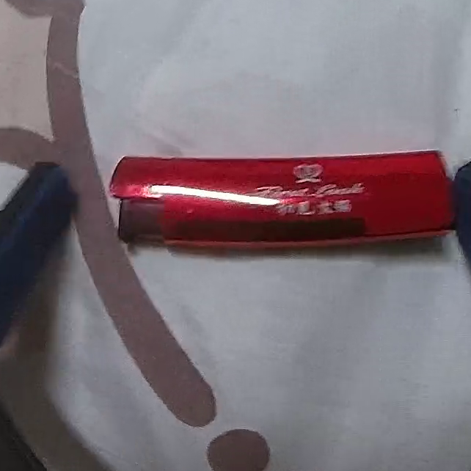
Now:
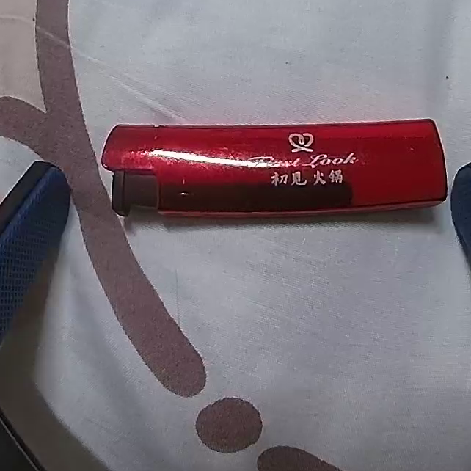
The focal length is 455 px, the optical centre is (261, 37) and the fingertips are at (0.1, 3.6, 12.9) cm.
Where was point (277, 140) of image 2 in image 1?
[283, 171]
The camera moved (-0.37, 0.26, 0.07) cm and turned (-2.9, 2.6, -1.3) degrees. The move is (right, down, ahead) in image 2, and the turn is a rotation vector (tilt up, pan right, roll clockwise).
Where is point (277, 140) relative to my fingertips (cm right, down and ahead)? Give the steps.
In image 1: (283, 171)
Lens distortion: small
Corrected for the turn = (283, 171) rotated by (2.9, -2.6, 1.3) degrees = (259, 146)
Disparity in x = 259 - 277 = -18 px
Pixels from centre = 259 - 261 = -2 px
Depth = (focal length * move right - pixels from centre * move ahead) / disparity = (455 * (-0.37) - (-2) * 0.07) / (-18) = (-168.35 - (-0.14)) / (-18) = -168.21 / (-18) = 9.3 cm
Right of the camera = (x - centre x) * depth / focal length = (277 - 261) * 9.3 / 455 = 0.3 cm
Down from the camera = (y - centre y) * depth / focal length = (140 - 37) * 9.3 / 455 = 2.1 cm
From the fingertips = (right, down, depth) - fingertips = (0.3, 2.1, 9.3) - (0.1, 3.6, 12.9) = (0.2, -1.5, -3.6) cm
Between the fingers? no
